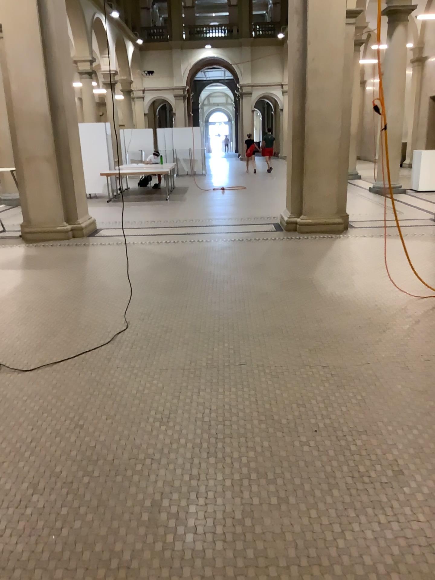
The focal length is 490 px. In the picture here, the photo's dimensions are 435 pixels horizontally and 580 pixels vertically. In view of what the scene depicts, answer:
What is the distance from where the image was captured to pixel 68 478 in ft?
7.41

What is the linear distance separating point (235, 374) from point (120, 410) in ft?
2.62

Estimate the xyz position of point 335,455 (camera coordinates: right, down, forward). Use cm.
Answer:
(58, 83, 235)

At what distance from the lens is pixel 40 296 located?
4828 millimetres

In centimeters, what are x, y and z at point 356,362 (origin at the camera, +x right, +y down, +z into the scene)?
(94, 53, 328)

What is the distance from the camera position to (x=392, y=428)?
2.54 meters

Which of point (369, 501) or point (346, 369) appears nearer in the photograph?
point (369, 501)

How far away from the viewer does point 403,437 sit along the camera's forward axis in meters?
2.46

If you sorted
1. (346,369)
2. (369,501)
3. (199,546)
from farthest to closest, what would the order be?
(346,369) → (369,501) → (199,546)

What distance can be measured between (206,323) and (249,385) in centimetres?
107

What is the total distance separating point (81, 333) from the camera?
3.93 metres

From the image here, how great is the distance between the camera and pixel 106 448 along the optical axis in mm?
2463

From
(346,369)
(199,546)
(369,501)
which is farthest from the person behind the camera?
(346,369)

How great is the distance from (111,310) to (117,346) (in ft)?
2.60

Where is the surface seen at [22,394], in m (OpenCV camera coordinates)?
(-1.21, 0.69, 3.02)

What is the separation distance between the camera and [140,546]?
73.9 inches

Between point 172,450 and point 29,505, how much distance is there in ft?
2.25

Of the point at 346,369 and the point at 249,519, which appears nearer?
the point at 249,519

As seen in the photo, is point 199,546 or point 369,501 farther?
point 369,501

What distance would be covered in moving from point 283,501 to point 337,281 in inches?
123

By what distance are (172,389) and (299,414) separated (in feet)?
2.64

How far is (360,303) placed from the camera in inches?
170

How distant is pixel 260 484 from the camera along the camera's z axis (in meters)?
2.17
